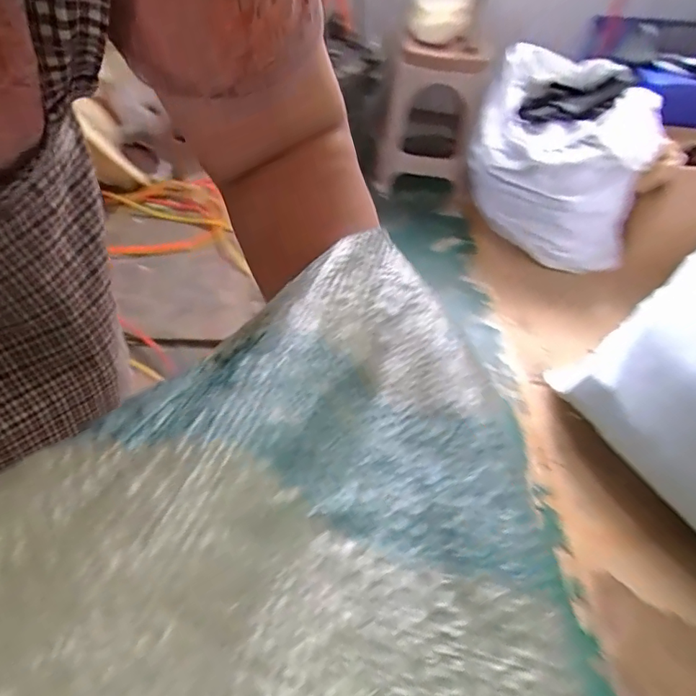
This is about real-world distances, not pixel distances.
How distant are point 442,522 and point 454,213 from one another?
1689 mm

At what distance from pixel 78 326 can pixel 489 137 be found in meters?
1.286

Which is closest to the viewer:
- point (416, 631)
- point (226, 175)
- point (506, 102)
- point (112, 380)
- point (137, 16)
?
point (416, 631)

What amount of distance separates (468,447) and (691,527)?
114.6 centimetres

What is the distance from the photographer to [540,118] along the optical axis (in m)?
1.373

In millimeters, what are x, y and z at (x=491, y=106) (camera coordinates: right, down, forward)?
(402, -679, 1434)

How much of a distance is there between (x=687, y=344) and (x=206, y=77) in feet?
3.719

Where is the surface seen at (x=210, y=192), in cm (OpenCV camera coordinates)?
(-38.3, -43.2, 141.6)

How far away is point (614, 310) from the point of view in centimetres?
135.4

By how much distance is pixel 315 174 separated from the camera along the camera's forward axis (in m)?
0.310

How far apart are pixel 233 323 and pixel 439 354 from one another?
3.594 ft

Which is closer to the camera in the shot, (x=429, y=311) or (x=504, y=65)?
(x=429, y=311)

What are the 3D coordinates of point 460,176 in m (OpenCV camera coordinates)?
(0.372, -0.568, 1.687)

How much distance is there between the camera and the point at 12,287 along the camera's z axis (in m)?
0.449

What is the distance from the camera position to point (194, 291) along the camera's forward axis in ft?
4.163

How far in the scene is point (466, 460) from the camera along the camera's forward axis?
17.6cm

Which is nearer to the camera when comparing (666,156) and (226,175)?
(226,175)

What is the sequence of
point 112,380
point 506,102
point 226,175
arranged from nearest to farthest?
point 226,175
point 112,380
point 506,102

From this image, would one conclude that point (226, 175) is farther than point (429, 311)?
Yes

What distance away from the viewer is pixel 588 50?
1.537 m

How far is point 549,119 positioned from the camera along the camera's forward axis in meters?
1.352

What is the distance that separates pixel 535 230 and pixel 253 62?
59.50 inches

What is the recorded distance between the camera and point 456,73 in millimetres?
1502
